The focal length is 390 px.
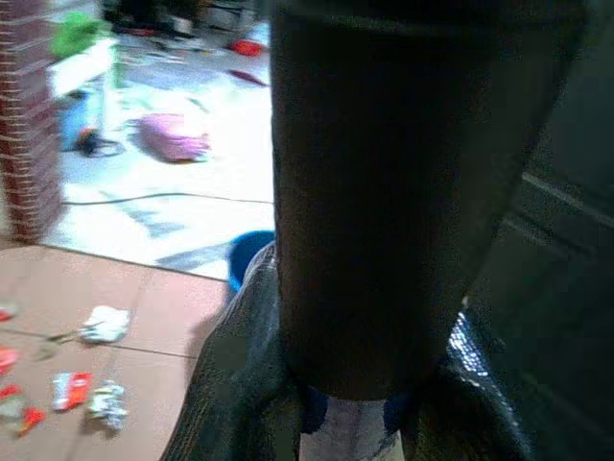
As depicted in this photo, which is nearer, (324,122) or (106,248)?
(324,122)

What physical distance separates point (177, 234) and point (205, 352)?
4.175 feet

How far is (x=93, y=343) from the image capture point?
913mm

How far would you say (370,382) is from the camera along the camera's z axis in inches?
2.39

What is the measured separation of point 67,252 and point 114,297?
0.211m

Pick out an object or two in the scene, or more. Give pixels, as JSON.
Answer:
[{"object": "broom handle", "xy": [393, 192]}]

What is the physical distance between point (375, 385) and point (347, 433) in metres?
0.017

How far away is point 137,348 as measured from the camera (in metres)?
0.934

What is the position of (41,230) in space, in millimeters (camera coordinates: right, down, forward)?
(-732, 18, 1082)

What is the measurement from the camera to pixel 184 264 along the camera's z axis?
117.8 cm

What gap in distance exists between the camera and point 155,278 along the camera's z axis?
111.0 centimetres

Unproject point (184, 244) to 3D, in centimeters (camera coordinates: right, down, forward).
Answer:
(-38.7, 6.3, 124.6)

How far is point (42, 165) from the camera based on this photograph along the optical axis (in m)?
1.019

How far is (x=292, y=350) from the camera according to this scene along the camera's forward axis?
60 mm

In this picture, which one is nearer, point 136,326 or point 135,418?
point 135,418

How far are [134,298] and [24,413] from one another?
332 mm

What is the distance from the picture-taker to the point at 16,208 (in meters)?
1.003

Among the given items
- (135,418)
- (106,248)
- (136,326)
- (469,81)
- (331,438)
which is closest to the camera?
(469,81)
